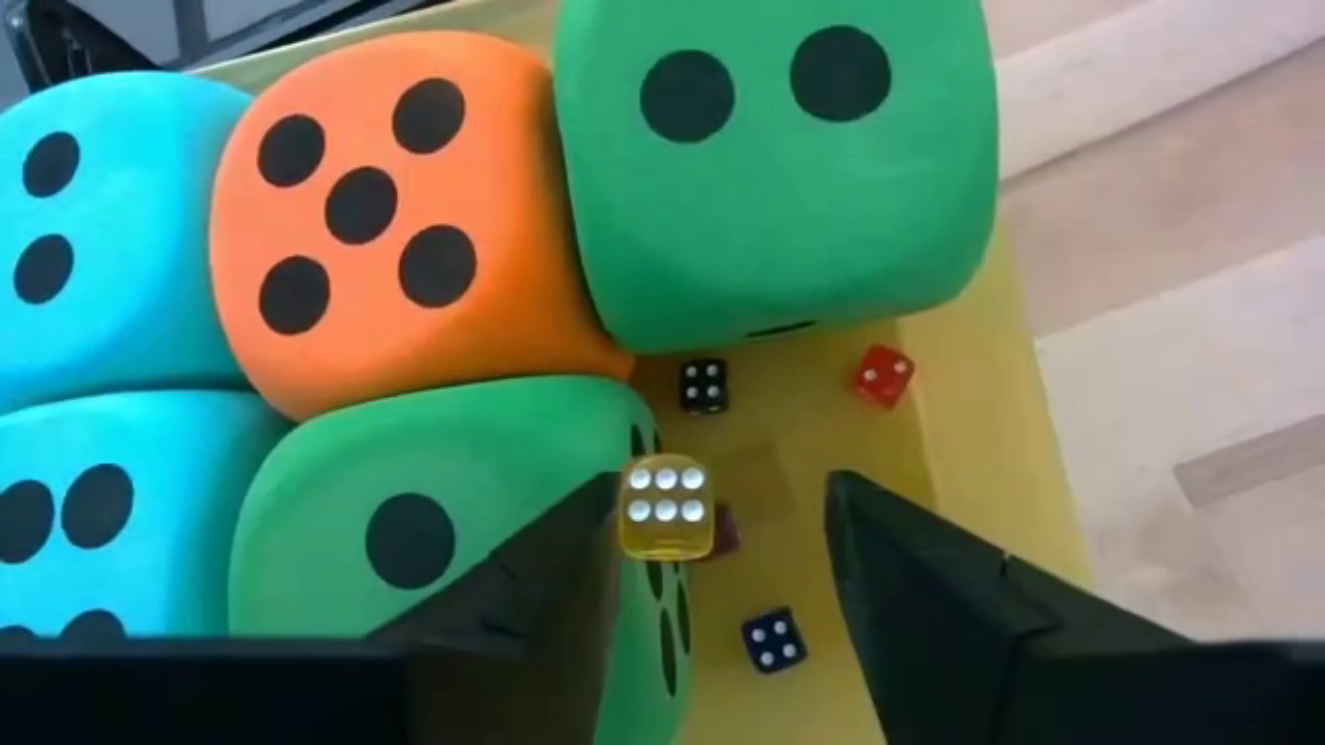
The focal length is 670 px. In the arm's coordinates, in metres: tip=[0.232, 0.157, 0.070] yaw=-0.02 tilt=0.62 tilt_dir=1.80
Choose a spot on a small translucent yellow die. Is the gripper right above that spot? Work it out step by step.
Small translucent yellow die: at (671, 510)
Going straight down, the gripper lands at: (730, 495)
Offset right in the picture: about -0.007 m
Offset up in the picture: about -0.003 m
Picture right, in the arm's axes = (cos(yaw), sin(yaw)) = (cos(-0.02), sin(-0.02)) = (1.000, -0.020)
Picture up, in the arm's axes = (-sin(yaw), cos(yaw)) = (0.020, 1.000)
Move = offset right * picture right + offset up * picture up = -0.007 * (1.000, -0.020) + (-0.003) * (0.020, 1.000) = (-0.007, -0.003) m
New position = tip + move = (0.232, 0.157) + (-0.007, -0.003) = (0.225, 0.154) m
Length of the move = sqrt((-0.007)^2 + (-0.003)^2) = 0.008 m
Lined up (within 0.02 m)? 0.008 < 0.02, so yes
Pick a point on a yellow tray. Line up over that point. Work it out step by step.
Yellow tray: at (994, 448)
Going straight down, the gripper lands at: (730, 495)
Offset right in the picture: about 0.066 m
Offset up in the picture: about 0.017 m
Picture right, in the arm's axes = (cos(yaw), sin(yaw)) = (cos(-0.02), sin(-0.02)) = (1.000, -0.020)
Picture up, in the arm's axes = (-sin(yaw), cos(yaw)) = (0.020, 1.000)
Move = offset right * picture right + offset up * picture up = 0.066 * (1.000, -0.020) + 0.017 * (0.020, 1.000) = (0.066, 0.016) m
New position = tip + move = (0.232, 0.157) + (0.066, 0.016) = (0.298, 0.173) m
Length of the move = sqrt(0.066^2 + 0.016^2) = 0.068 m
Lined up to begin with (within 0.02 m)? 0.068 >= 0.02, so no
